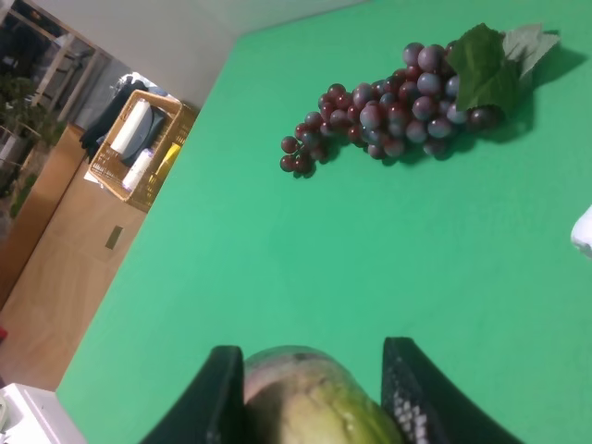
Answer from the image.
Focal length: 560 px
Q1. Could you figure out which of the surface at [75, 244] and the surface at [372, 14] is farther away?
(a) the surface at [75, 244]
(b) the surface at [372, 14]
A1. a

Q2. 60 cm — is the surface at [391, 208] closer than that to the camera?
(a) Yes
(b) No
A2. a

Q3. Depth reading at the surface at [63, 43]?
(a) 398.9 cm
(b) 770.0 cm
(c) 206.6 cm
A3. a

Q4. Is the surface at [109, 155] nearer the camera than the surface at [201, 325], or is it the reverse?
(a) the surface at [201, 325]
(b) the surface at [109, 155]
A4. a

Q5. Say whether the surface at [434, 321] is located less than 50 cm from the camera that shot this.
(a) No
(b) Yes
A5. b

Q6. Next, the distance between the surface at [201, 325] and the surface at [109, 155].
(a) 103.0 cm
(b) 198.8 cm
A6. a

